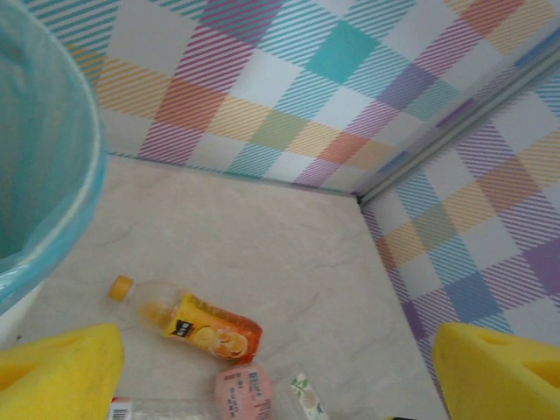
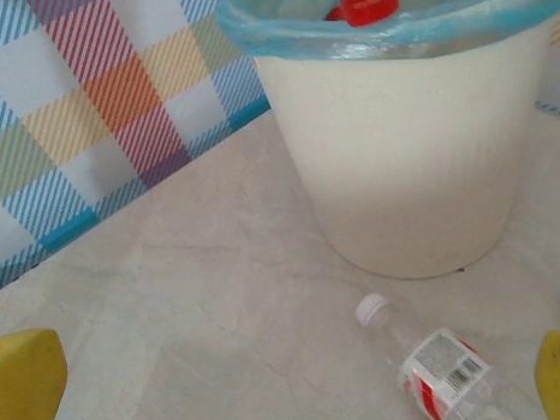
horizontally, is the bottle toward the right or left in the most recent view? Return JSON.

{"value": "right"}

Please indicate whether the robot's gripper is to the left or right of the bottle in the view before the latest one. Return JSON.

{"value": "right"}

